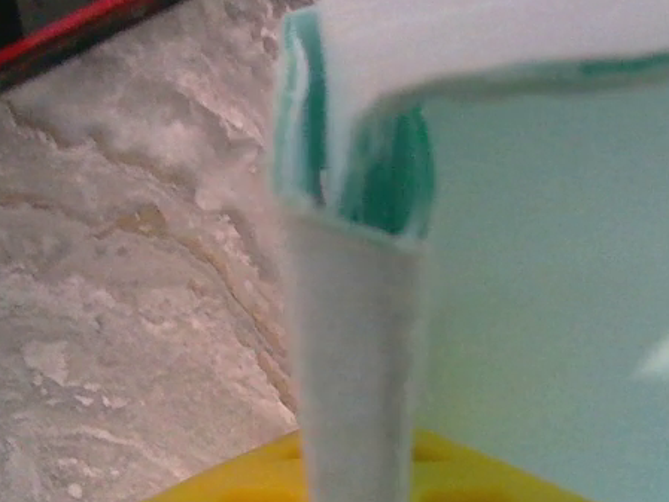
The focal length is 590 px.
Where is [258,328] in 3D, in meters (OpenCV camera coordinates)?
(-0.016, 0.016, 0.121)

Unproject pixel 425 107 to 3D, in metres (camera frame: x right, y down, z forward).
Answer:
(0.016, -0.025, 0.103)

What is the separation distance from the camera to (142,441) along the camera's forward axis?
11.7cm

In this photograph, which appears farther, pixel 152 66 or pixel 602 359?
pixel 152 66

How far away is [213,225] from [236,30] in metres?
0.05

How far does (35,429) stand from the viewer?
11.8 cm

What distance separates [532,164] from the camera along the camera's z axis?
0.10 metres

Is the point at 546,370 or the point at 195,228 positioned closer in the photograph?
the point at 546,370

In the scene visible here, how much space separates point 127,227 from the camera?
12.5 centimetres

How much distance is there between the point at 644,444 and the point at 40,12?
0.15 m

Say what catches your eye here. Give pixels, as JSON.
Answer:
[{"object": "doubled side wall", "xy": [352, 358]}]

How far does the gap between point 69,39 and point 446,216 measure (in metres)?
0.09

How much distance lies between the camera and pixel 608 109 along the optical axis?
104mm

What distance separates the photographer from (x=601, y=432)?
0.10 meters

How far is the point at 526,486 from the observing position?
69 millimetres

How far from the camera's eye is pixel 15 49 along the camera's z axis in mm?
125
